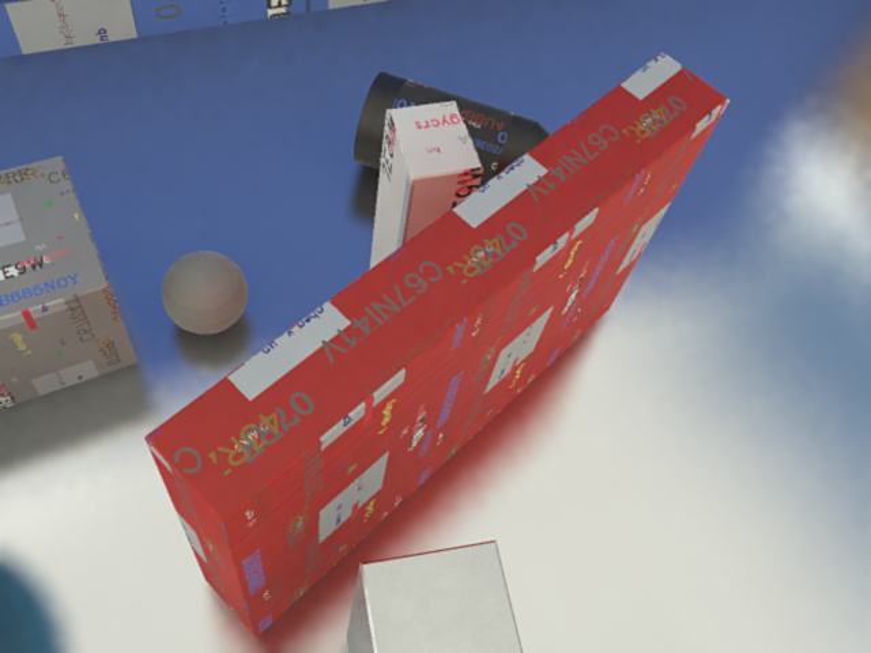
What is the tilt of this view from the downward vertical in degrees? 31°
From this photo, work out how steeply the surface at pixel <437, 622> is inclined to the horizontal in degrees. 0°
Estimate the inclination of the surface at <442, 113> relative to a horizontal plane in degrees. 0°
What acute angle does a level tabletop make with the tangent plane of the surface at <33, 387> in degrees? 90°
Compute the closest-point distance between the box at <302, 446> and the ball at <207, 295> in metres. 0.083 metres
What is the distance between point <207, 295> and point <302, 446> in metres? 0.177 metres
